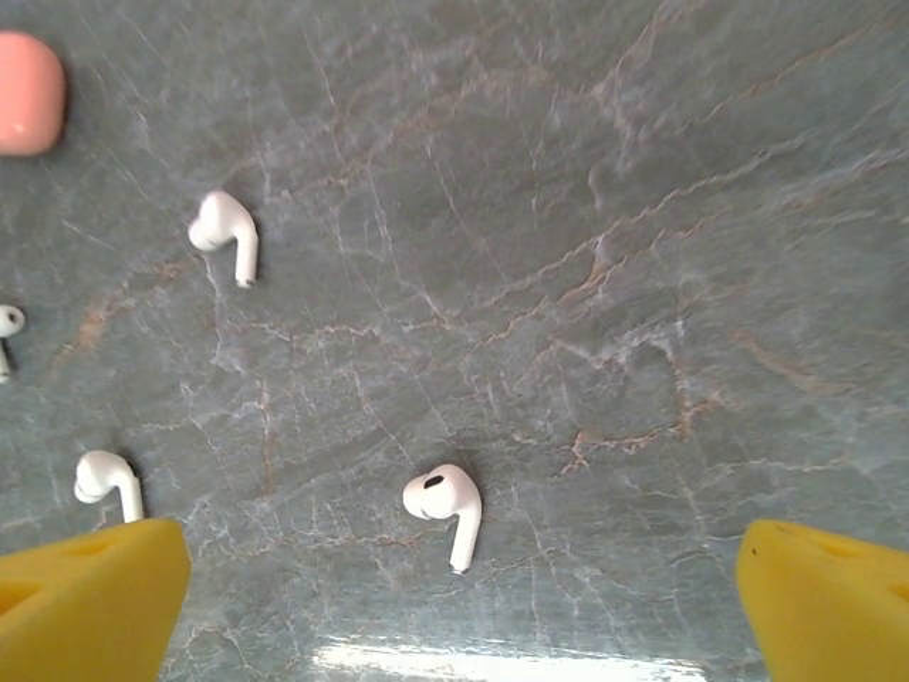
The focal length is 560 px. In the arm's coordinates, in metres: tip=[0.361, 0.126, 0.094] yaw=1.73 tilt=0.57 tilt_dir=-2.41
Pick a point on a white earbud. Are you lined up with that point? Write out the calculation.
White earbud: pixel (443, 493)
Where the gripper would land: (545, 459)
Error right in the picture ≈ -0.027 m
Error up in the picture ≈ -0.009 m
Picture right, in the arm's axes = (cos(yaw), sin(yaw)) = (cos(1.73), sin(1.73)) = (-0.159, 0.987)
Picture up, in the arm's axes = (-sin(yaw), cos(yaw)) = (-0.987, -0.159)
Move = error right · picture right + error up · picture up = -0.027 · (-0.159, 0.987) + (-0.009) · (-0.987, -0.159) = (0.013, -0.025) m
New position = tip + move = (0.361, 0.126) + (0.013, -0.025) = (0.374, 0.101) m
Distance to move = √(0.013² + (-0.025)²) = 0.028 m
Lined up (within 0.02 m)? 0.028 ≥ 0.02, so no
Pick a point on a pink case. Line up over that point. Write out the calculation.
Pink case: pixel (33, 85)
Where the gripper would land: (545, 459)
Error right in the picture ≈ -0.186 m
Error up in the picture ≈ 0.130 m
Picture right, in the arm's axes = (cos(yaw), sin(yaw)) = (cos(1.73), sin(1.73)) = (-0.159, 0.987)
Picture up, in the arm's axes = (-sin(yaw), cos(yaw)) = (-0.987, -0.159)
Move = error right · picture right + error up · picture up = -0.186 · (-0.159, 0.987) + 0.130 · (-0.987, -0.159) = (-0.099, -0.204) m
New position = tip + move = (0.361, 0.126) + (-0.099, -0.204) = (0.262, -0.078) m
Distance to move = √((-0.099)² + (-0.204)²) = 0.227 m
Already lined up (within 0.02 m)? 0.227 ≥ 0.02, so no
